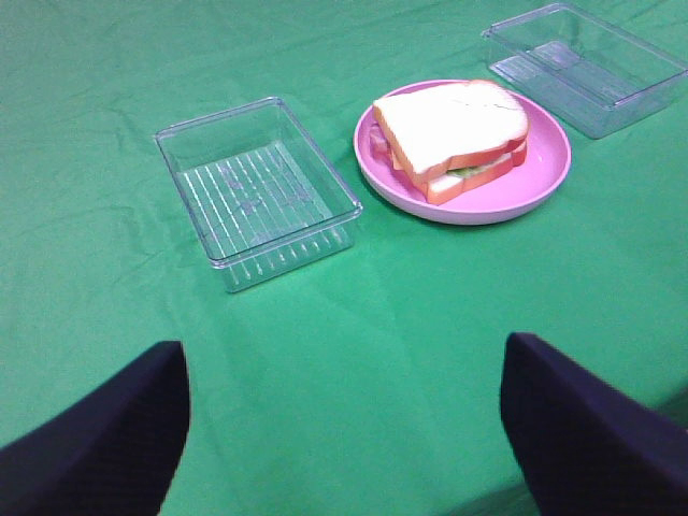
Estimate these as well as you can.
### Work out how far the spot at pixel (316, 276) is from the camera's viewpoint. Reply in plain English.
It's 456 mm away.

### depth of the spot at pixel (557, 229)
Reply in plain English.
Roughly 488 mm from the viewpoint.

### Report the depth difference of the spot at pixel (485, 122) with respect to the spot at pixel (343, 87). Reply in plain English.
Approximately -131 mm.

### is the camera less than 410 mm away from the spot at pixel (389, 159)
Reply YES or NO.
NO

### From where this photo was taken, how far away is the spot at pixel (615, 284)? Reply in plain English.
446 mm from the camera.

